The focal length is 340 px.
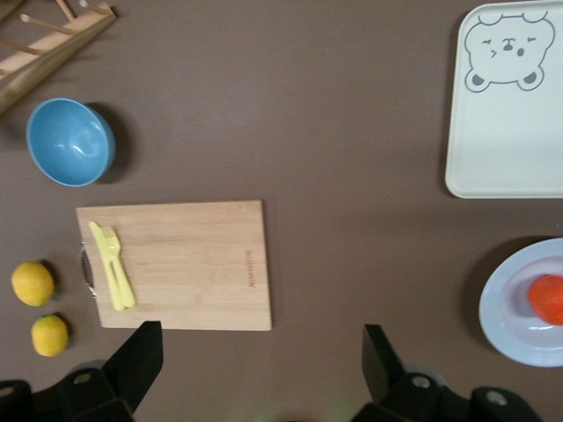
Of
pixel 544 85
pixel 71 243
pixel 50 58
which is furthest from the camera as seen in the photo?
pixel 71 243

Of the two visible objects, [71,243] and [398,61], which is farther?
[71,243]

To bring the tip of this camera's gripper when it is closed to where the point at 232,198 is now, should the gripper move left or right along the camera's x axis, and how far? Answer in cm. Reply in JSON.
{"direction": "left", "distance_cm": 7.6}

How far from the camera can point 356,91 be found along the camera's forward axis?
1.672 ft

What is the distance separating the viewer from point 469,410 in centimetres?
9.9

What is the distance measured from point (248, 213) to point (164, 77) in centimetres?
25.2

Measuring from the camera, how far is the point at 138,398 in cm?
12.6

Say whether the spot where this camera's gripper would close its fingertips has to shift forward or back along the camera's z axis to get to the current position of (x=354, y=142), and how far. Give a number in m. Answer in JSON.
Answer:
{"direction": "forward", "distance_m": 0.364}

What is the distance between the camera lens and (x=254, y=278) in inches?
23.33

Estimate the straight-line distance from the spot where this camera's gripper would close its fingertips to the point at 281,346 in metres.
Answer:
0.503

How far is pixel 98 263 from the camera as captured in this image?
2.032ft

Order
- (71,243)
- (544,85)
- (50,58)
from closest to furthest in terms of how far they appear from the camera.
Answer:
(544,85) → (50,58) → (71,243)

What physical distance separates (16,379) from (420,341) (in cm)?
83.8

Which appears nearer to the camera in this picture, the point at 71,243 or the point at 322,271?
the point at 322,271

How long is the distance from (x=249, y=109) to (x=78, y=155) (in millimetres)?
300

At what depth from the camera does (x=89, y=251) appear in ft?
2.021

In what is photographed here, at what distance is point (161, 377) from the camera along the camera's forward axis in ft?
2.241

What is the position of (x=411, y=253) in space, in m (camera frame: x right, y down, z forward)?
(0.210, 0.064, 0.563)

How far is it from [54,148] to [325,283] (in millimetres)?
503

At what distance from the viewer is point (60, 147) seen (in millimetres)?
557

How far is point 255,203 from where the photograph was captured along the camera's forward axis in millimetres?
558

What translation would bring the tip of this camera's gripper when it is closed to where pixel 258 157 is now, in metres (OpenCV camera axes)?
(-0.032, -0.154, 0.386)

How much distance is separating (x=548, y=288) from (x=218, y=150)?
0.556 m

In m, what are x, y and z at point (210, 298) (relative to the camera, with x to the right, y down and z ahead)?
(-0.132, 0.150, 0.612)

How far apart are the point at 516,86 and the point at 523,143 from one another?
0.272ft

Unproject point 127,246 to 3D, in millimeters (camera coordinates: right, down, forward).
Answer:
(-279, 57, 604)

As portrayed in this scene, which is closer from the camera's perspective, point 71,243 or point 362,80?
point 362,80
